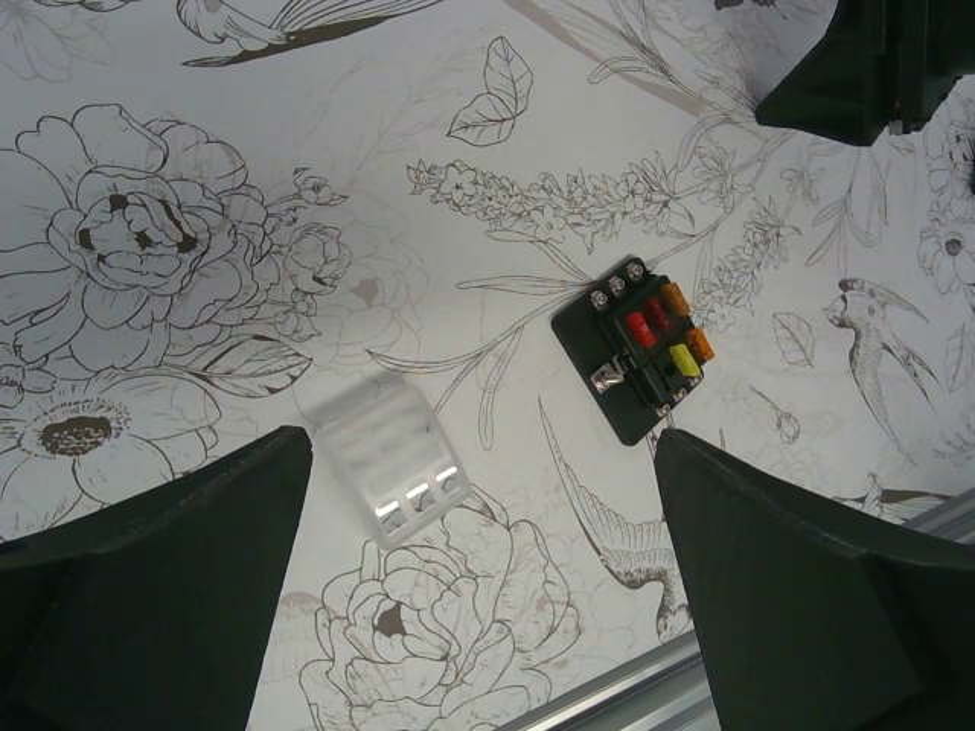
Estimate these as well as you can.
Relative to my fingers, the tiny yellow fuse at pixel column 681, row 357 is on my right.
